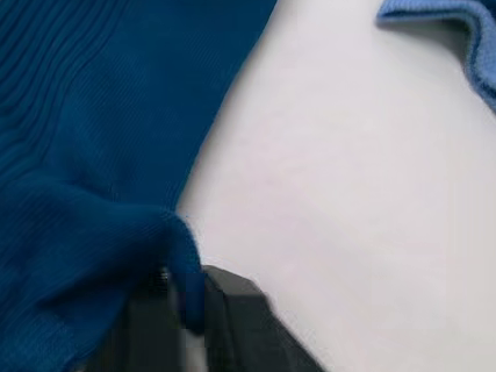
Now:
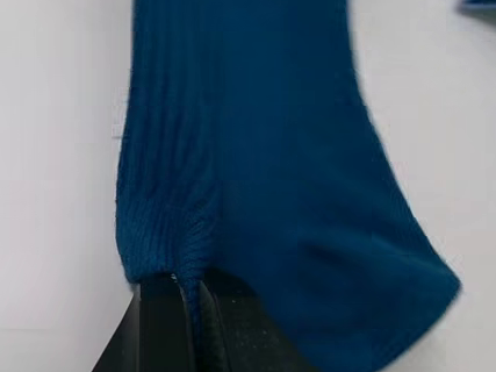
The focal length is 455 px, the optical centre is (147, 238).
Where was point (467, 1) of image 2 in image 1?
[384, 15]
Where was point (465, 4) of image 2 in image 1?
[382, 17]
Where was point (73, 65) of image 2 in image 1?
out of view
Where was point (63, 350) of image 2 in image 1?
out of view
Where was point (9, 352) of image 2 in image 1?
out of view
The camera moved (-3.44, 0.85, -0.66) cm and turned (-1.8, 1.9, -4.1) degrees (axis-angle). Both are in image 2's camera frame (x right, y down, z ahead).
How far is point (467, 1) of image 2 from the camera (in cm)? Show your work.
Same point in image 1: (384, 15)
Lens distortion: too large to triangulate
Depth ≈ 16.1 cm
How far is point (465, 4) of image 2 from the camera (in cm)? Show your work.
Same point in image 1: (382, 17)
Lens distortion: too large to triangulate
Depth ≈ 16.1 cm
